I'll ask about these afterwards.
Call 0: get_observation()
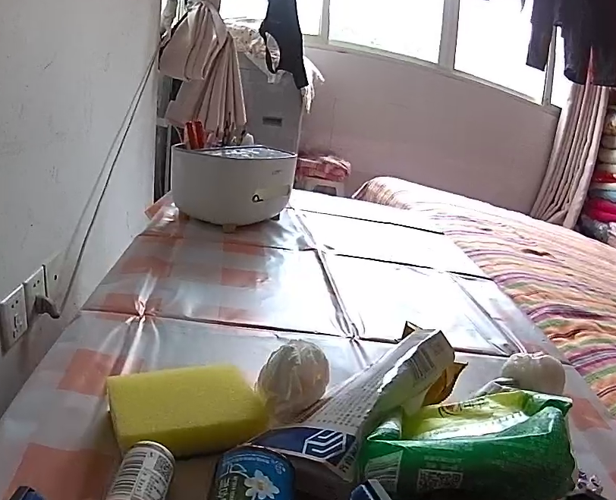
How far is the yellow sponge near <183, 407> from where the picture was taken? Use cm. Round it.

25 cm

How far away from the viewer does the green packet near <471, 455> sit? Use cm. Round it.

18 cm

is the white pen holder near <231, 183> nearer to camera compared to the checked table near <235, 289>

No

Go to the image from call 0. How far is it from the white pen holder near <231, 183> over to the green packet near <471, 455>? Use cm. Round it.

56 cm

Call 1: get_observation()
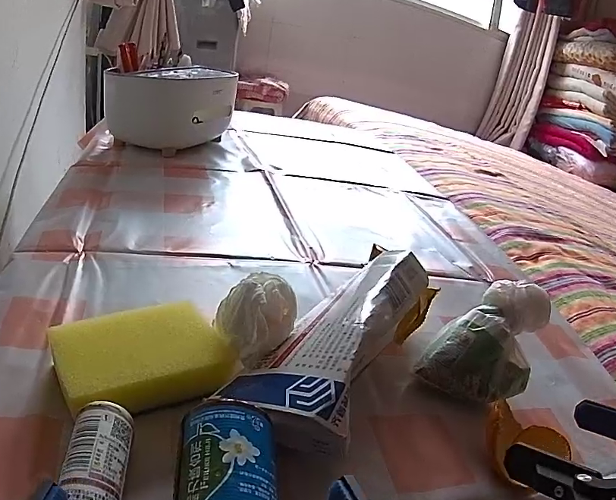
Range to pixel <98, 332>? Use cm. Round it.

23 cm

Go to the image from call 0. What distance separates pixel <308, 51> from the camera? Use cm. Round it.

258 cm

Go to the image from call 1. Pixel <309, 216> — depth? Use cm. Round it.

52 cm

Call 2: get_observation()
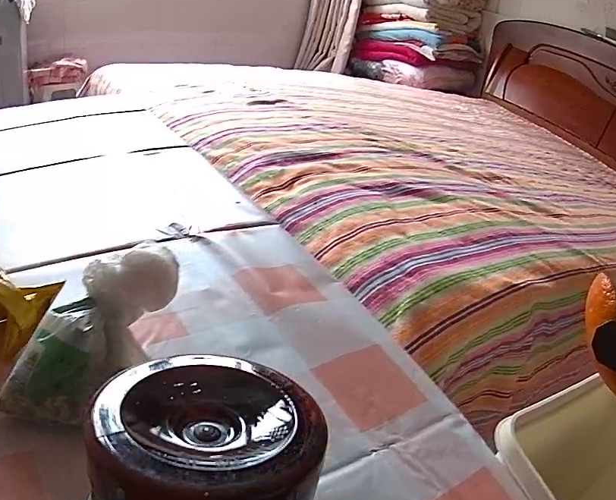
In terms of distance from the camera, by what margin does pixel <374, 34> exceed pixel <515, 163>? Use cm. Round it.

164 cm

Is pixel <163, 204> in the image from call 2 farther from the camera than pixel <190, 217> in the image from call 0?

No

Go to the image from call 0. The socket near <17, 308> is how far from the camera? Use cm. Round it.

64 cm

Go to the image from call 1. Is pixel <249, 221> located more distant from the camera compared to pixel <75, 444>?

Yes

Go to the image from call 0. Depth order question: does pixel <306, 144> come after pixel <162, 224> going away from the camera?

Yes

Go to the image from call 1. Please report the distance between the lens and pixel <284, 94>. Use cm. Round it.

237 cm

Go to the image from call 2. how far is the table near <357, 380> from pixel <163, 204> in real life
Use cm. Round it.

28 cm

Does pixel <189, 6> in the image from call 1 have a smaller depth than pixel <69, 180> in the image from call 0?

No

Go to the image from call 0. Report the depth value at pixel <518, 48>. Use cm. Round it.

269 cm

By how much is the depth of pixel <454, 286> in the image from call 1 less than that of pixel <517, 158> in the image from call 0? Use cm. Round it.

242 cm

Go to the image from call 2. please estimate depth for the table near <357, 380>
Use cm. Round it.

28 cm

